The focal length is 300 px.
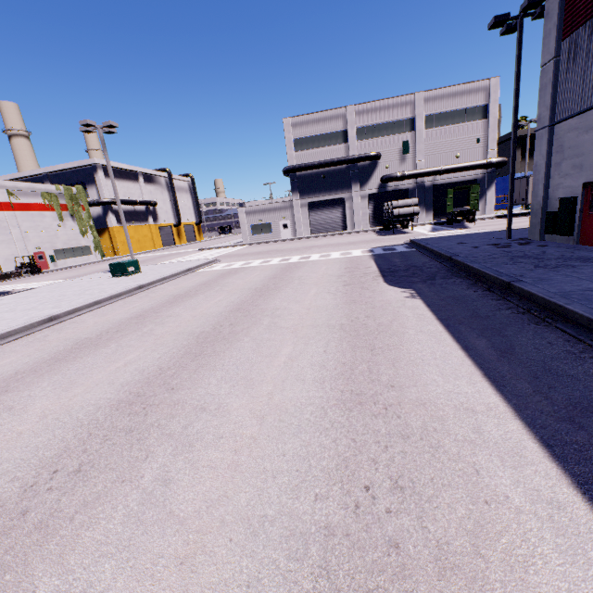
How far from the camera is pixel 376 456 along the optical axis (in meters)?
3.29

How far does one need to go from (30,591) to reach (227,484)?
1659 millimetres

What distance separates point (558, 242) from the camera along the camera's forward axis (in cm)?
1298

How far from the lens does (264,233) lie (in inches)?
1677

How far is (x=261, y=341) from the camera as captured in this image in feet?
22.6

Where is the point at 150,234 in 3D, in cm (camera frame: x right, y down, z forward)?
(-2976, -1257, 6047)

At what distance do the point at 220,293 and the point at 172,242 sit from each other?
6236 cm

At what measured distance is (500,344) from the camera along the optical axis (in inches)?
212

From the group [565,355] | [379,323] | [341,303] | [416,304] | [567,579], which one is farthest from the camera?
[341,303]

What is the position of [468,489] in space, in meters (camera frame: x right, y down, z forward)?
(1.61, 1.81, 2.78)

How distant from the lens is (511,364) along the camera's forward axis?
4.71 meters

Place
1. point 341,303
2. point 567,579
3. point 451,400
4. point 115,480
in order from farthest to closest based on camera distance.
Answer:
point 341,303 > point 451,400 > point 115,480 > point 567,579

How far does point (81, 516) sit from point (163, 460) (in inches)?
34.1

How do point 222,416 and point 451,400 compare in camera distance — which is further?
point 222,416

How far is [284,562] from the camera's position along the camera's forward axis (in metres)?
2.38

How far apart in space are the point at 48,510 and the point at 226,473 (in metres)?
1.87

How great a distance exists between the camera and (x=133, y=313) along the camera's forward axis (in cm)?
1102

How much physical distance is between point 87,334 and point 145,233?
56689 mm

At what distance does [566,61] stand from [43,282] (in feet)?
122

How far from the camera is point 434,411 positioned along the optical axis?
3871 millimetres

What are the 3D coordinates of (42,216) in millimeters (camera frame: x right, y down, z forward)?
(-33508, -10559, 39062)

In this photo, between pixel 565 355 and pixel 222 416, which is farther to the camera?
pixel 565 355

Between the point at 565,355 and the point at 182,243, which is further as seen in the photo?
the point at 182,243
